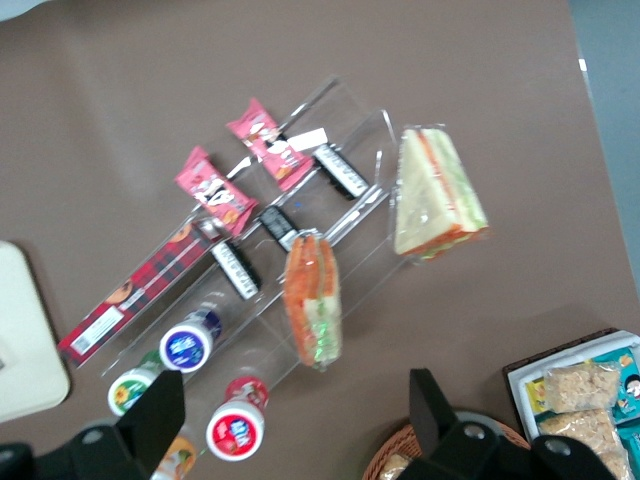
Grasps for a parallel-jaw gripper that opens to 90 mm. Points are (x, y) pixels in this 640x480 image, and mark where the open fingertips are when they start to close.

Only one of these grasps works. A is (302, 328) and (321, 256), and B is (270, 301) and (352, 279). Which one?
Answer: B

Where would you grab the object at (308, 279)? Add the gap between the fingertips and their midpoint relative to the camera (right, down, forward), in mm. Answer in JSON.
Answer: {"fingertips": [[272, 286], [351, 310]], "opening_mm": 79, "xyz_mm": [-12, 56, 372]}

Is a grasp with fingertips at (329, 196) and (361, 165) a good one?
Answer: Yes

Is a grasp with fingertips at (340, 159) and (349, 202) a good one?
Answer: No

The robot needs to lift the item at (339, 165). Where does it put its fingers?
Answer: [[323, 189], [354, 159]]

